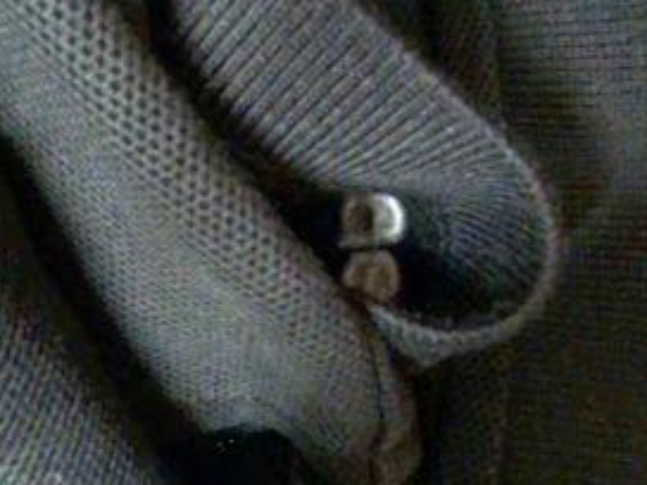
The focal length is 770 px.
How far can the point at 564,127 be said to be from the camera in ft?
0.279

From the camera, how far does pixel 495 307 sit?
8.5cm

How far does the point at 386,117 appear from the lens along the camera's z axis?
0.254 ft

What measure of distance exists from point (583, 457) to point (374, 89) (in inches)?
2.01

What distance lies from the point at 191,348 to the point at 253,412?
0.035 ft

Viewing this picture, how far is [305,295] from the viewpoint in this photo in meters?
0.080

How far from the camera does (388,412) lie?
0.086 m

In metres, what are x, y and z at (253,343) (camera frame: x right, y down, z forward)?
(-0.008, 0.011, 0.084)

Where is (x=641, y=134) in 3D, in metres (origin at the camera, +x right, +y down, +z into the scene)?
(0.034, -0.012, 0.084)

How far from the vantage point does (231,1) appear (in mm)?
74

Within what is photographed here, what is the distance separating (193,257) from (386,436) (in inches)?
1.15

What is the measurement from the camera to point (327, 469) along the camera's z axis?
0.090 metres

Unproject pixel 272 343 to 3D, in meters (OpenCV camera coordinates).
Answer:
(-0.006, 0.011, 0.083)

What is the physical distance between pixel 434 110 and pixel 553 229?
0.68 inches

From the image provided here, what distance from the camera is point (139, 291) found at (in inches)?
3.33

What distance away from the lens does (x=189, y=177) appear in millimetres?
75

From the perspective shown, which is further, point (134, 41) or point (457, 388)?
point (457, 388)
